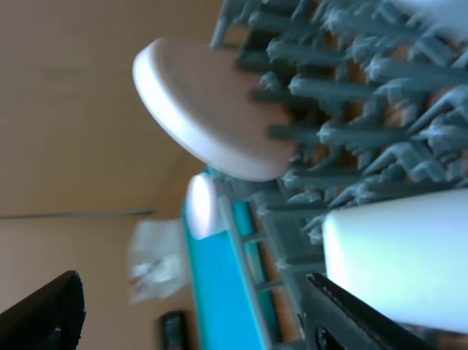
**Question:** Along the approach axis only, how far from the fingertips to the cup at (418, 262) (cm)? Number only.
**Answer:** 4.7

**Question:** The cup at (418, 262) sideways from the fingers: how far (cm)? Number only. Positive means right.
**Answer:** +10.8

